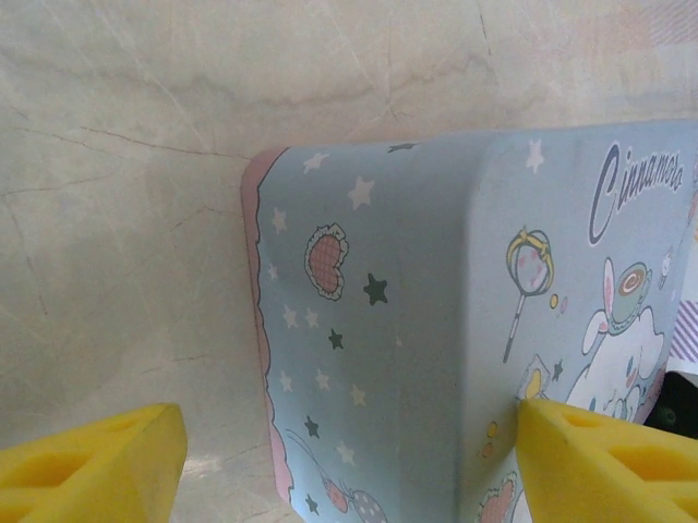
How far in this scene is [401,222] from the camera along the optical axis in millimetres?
72

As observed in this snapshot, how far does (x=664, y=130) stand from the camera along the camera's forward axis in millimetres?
117

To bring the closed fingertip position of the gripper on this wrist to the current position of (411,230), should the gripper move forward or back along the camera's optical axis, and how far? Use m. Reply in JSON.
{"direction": "back", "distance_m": 0.022}

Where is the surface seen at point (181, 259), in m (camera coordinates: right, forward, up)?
(-0.042, 0.111, 0.001)

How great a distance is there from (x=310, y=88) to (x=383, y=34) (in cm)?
3.8

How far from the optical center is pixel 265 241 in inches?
4.34

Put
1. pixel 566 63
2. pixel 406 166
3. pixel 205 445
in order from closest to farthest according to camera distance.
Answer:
pixel 406 166 < pixel 205 445 < pixel 566 63

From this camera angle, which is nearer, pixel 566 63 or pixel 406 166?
pixel 406 166

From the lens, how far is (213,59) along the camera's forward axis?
10.8cm

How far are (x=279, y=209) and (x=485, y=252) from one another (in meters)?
0.052

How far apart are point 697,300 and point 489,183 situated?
76.0 cm

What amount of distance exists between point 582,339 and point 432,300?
0.060 meters

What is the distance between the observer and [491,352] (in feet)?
0.246

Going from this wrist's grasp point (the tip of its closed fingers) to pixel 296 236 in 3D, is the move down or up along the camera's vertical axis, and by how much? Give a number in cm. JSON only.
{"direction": "up", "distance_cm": 4.1}

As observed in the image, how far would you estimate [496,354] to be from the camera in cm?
7.7

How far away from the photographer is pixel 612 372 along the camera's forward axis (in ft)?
0.436

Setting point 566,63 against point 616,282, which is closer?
point 616,282

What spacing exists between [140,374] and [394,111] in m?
0.118

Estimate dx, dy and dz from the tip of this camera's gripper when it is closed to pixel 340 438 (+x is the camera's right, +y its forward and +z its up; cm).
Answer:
(-0.1, 1.1, -0.7)

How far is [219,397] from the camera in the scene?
12.6 centimetres

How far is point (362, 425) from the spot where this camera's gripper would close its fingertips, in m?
0.004

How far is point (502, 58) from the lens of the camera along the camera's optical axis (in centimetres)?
19.4

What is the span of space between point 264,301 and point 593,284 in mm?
84

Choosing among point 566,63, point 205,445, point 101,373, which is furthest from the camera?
point 566,63

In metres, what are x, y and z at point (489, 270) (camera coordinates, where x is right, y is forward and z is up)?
(0.024, 0.069, -0.001)

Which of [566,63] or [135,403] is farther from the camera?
[566,63]

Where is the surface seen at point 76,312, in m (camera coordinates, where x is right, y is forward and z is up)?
(-0.061, 0.097, -0.011)
